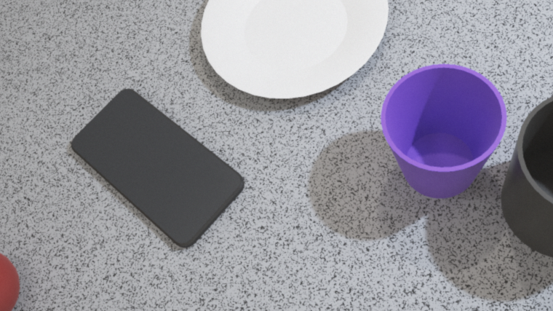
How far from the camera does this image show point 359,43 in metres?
0.534

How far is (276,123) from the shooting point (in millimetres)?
532

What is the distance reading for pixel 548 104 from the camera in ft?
1.300

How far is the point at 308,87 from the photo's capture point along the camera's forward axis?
52.2cm

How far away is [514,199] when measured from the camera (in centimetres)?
41.5

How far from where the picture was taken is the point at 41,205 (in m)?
0.546

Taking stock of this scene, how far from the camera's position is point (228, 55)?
55.8 centimetres

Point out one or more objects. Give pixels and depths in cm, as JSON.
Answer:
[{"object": "phone", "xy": [158, 167], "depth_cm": 52.8}, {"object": "plate", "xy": [292, 32], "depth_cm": 56.5}, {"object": "cup", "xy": [442, 127], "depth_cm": 48.6}]

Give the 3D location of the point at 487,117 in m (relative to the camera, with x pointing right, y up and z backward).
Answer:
(0.149, 0.027, -0.435)

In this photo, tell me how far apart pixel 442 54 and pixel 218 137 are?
8.04 inches

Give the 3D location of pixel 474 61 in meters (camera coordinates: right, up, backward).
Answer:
(0.166, 0.079, -0.518)

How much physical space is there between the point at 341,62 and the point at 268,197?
0.132m

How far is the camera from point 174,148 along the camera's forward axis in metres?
0.533

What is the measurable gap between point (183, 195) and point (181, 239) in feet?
0.123
